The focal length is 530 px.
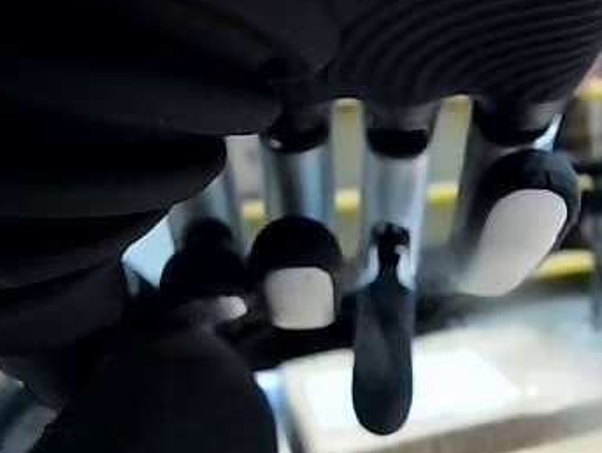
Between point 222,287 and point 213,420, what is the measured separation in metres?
0.032

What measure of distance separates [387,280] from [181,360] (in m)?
0.050

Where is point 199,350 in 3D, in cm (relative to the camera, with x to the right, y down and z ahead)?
(-2.0, 2.5, 10.6)

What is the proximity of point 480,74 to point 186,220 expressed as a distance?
8.4cm

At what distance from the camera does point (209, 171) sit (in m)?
0.072

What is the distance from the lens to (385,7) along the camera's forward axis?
0.249ft

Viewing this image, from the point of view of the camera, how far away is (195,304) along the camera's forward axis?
0.382ft

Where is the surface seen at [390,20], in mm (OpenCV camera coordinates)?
(13, -28, 78)

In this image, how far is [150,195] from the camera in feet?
0.217

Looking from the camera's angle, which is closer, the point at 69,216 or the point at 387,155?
the point at 69,216

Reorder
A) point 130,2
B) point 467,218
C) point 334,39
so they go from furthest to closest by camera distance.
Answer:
point 467,218, point 334,39, point 130,2

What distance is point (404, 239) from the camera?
0.435 feet

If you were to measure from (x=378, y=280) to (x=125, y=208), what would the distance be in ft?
0.232

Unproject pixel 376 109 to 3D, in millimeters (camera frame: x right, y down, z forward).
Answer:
(15, -23, 111)

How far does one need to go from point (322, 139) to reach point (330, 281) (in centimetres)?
3.1

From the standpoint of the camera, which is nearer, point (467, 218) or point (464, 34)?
point (464, 34)

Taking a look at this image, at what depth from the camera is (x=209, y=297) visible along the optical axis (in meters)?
0.115

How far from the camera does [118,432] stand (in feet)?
0.285

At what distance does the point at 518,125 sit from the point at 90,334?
8.9 cm

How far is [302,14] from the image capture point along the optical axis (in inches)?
2.53

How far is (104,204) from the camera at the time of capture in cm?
6.2

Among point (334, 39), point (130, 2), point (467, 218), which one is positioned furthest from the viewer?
point (467, 218)
